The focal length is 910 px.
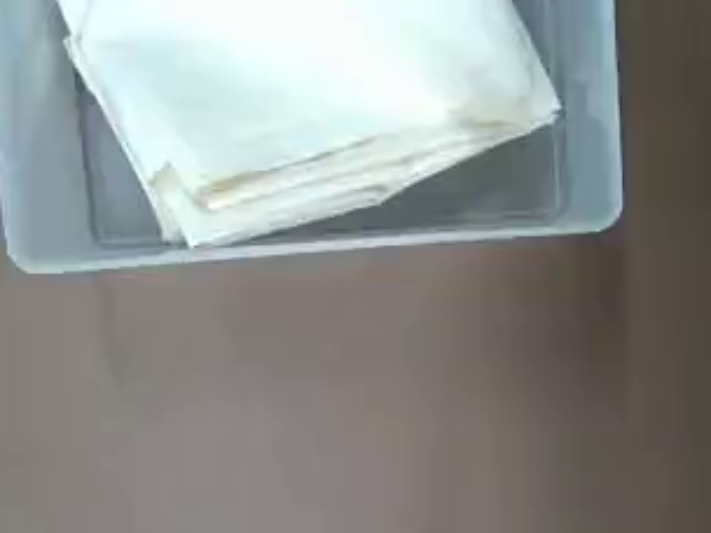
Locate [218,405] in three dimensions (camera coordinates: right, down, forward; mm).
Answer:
(-88, 91, 585)

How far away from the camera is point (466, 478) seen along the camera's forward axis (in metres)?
0.57

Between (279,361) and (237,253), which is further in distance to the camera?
(279,361)

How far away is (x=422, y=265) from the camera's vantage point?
0.58m

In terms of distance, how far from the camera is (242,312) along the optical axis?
0.59 metres

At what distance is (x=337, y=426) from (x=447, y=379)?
0.08m

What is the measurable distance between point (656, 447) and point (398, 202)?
0.750ft

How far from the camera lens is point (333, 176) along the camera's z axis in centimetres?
53.8

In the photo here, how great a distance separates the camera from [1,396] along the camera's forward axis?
592 mm

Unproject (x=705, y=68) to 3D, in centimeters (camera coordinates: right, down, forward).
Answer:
(21.7, -12.2, 56.8)

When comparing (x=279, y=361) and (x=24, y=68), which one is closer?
(x=24, y=68)

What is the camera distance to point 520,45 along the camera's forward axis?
0.53 metres

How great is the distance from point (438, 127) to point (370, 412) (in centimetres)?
18.3

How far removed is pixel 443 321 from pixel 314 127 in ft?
0.47

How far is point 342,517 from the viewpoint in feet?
1.90

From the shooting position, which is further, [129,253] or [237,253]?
[129,253]

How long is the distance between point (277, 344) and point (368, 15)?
0.21 metres

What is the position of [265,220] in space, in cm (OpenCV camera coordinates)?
(-5.2, -2.5, 53.8)

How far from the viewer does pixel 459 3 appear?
53.1 centimetres

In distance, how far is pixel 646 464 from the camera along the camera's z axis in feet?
1.85

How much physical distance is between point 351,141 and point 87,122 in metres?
0.18
